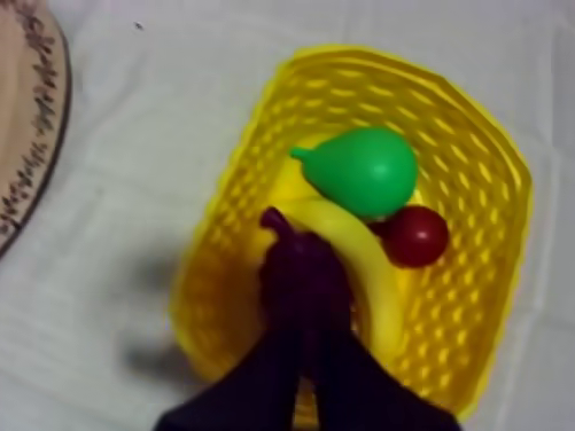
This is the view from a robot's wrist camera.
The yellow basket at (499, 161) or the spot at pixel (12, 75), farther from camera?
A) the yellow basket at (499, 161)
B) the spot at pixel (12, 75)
B) the spot at pixel (12, 75)
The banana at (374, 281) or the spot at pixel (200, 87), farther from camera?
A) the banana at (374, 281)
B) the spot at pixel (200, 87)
B) the spot at pixel (200, 87)
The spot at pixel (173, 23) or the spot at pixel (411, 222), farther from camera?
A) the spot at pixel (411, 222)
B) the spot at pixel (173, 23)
B) the spot at pixel (173, 23)
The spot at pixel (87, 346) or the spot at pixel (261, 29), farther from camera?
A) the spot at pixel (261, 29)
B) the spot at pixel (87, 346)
A) the spot at pixel (261, 29)
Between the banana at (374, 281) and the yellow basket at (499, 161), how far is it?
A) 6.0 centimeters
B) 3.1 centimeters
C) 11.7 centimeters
C) 11.7 centimeters
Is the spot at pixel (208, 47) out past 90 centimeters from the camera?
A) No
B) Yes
A) No
